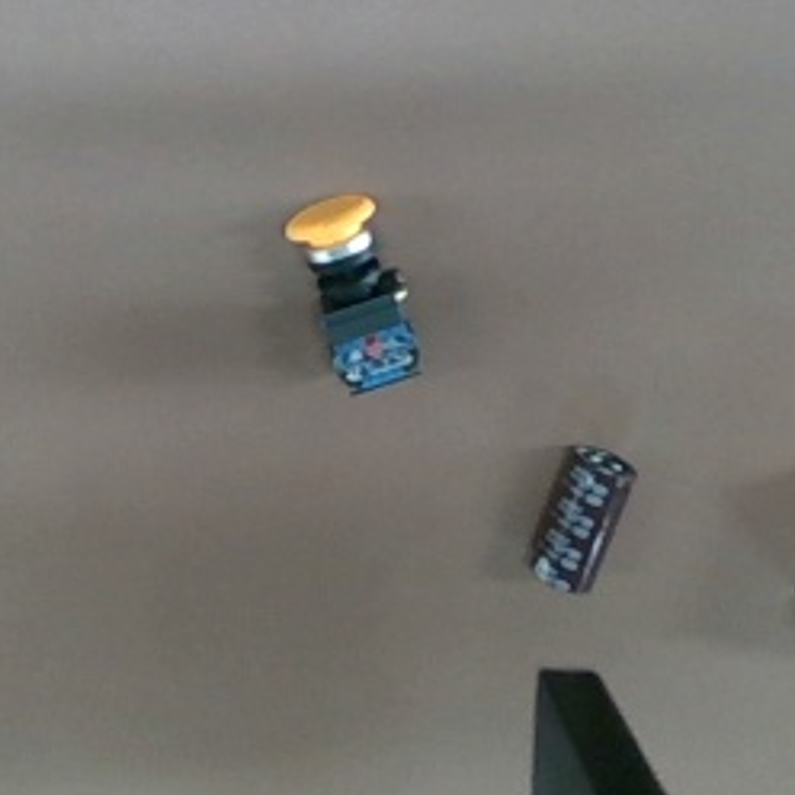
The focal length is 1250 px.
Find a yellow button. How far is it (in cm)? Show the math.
Position in the image: (331, 219)
Edge pixels: (290, 237), (372, 209)
Apparent size = sqrt((372 - 290)**2 + (237 - 209)**2) = 87 px
Real size ~ 3.6 cm
Depth = focal length * real size / apparent size = 1250 * 3.6 / 87 = 51.7 cm
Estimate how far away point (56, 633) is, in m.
0.592
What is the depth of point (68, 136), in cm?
53.3
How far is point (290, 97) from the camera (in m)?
0.530
